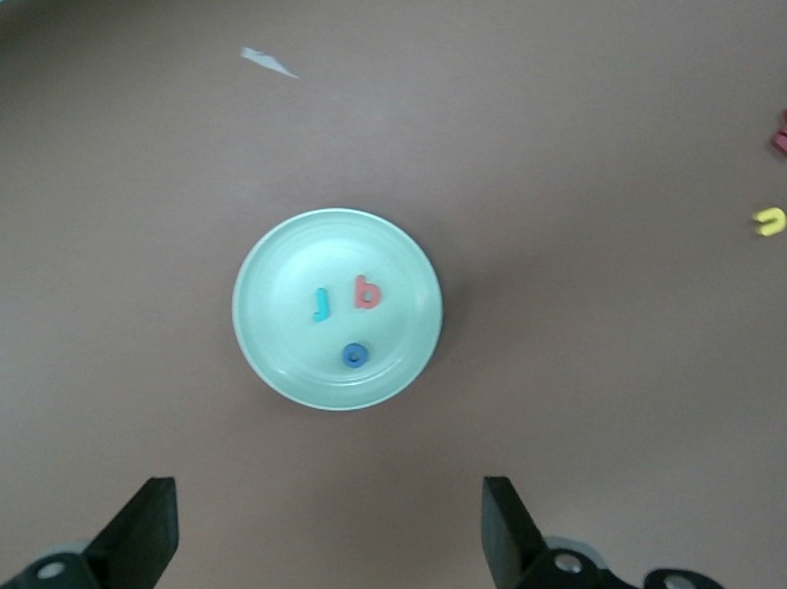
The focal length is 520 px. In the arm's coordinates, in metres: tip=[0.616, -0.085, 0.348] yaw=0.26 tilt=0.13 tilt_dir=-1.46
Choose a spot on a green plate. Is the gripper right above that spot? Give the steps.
Green plate: pixel (338, 303)
Where the gripper would land: (360, 278)
Error right in the picture ≈ -0.023 m
Error up in the picture ≈ -0.025 m
Picture right, in the arm's axes = (cos(yaw), sin(yaw)) = (cos(0.26), sin(0.26)) = (0.966, 0.257)
Picture up, in the arm's axes = (-sin(yaw), cos(yaw)) = (-0.257, 0.966)
Move = error right × picture right + error up × picture up = -0.023 × (0.966, 0.257) + (-0.025) × (-0.257, 0.966) = (-0.016, -0.030) m
Target = tip + move = (0.616, -0.085) + (-0.016, -0.030) = (0.600, -0.115) m
Length of the move = √((-0.016)² + (-0.030)²) = 0.034 m
Lined up (within 0.02 m)? 0.034 ≥ 0.02, so no
